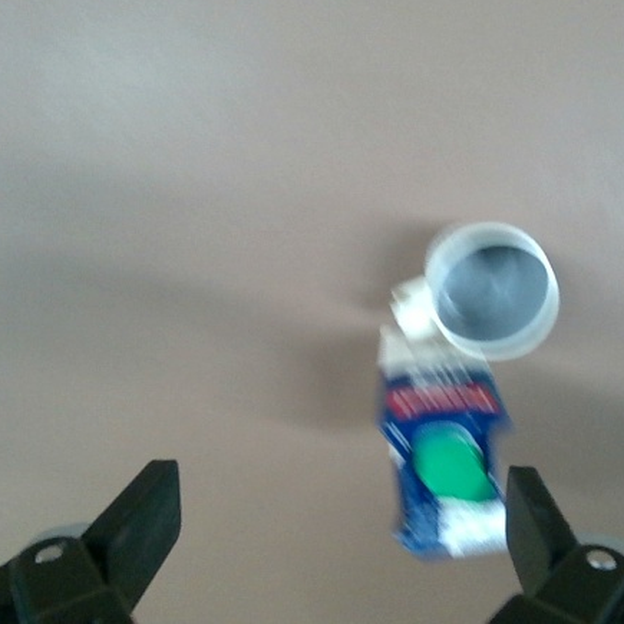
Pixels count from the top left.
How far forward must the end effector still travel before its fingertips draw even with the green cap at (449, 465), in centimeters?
Close to 12.1 cm.
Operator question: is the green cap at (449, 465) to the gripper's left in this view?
No
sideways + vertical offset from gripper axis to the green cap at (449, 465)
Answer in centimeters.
Move 4.7 cm right and 4.2 cm down.
